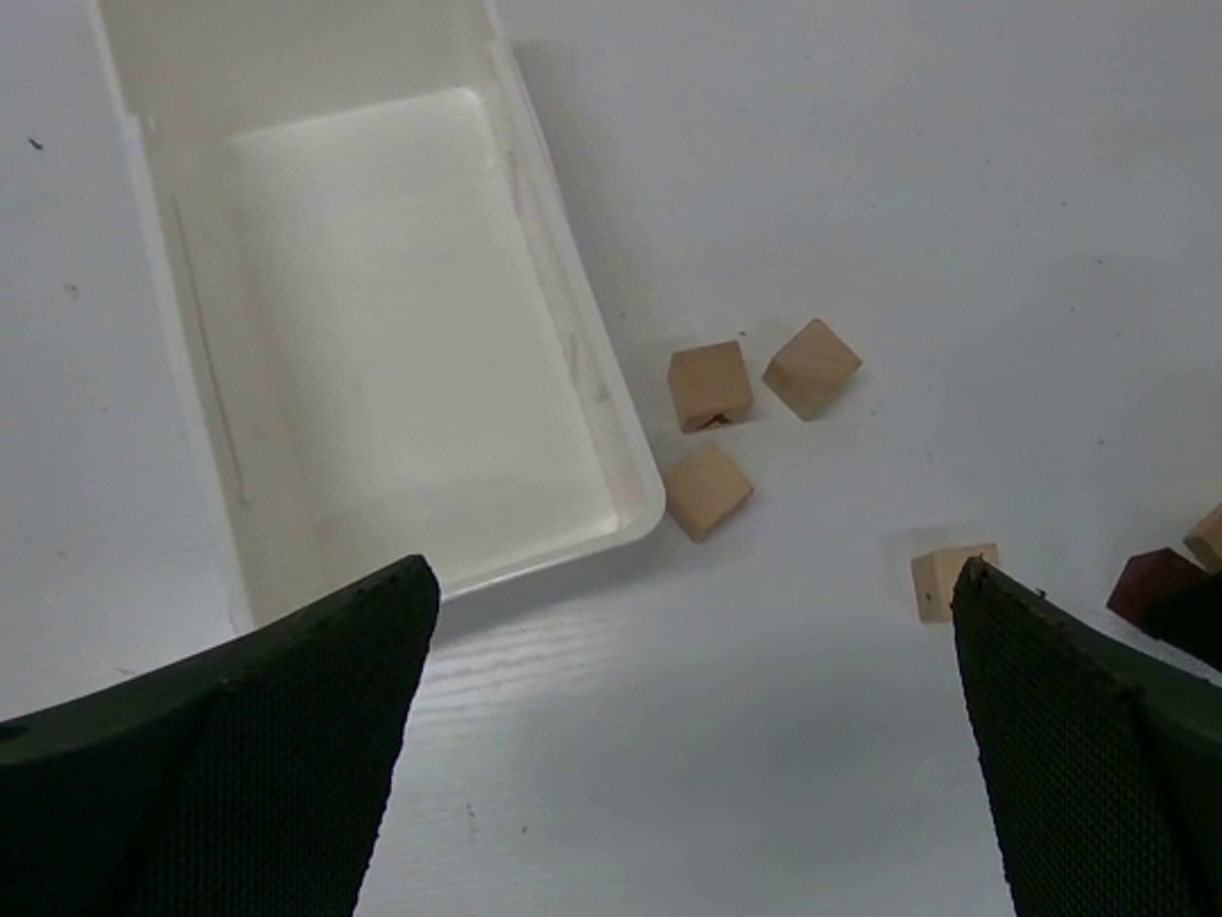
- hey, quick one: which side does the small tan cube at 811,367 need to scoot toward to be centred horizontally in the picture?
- Left
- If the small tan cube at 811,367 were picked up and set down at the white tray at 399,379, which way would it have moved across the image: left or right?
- Left
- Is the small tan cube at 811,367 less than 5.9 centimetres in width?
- Yes
